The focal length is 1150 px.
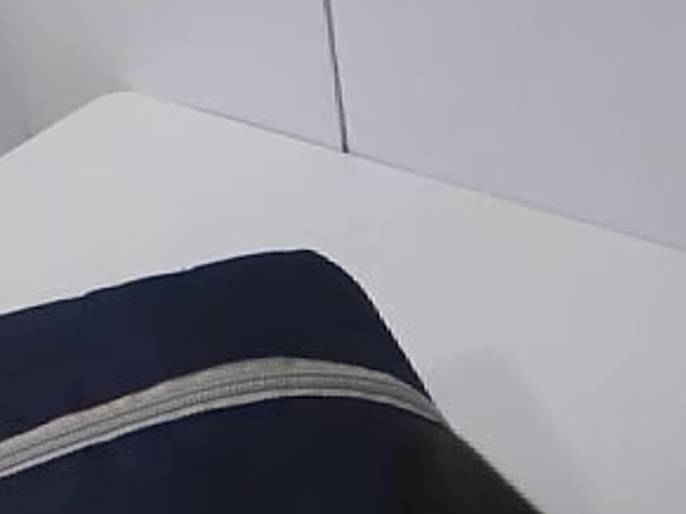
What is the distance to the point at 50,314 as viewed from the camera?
0.369 m

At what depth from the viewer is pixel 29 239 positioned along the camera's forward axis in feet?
2.713

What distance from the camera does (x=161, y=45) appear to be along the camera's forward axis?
0.944m

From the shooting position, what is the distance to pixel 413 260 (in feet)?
2.443

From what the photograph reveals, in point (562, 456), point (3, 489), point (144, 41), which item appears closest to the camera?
point (3, 489)

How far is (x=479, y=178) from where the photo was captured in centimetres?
78.7

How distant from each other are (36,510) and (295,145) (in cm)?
59.7

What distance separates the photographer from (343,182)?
0.833m

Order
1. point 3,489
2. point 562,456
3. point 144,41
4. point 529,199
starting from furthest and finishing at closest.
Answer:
point 144,41 > point 529,199 > point 562,456 > point 3,489

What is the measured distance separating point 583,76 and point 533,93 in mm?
37

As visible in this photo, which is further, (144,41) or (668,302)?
(144,41)

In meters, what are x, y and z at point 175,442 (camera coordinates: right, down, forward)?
(-0.047, 0.053, 0.325)

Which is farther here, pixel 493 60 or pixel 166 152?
pixel 166 152

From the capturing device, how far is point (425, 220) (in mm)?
777

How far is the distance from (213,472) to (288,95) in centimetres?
58.1

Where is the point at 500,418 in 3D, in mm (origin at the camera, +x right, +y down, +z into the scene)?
(81, 84, 619)

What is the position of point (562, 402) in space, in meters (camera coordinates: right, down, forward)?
(0.113, 0.076, 0.624)

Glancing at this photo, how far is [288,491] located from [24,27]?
853mm

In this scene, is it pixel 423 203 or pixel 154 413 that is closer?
pixel 154 413

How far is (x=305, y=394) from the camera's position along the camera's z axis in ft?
1.117

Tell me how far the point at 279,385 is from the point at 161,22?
25.17 inches

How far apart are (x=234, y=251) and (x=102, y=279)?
0.092 metres

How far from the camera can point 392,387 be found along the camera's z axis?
1.191ft
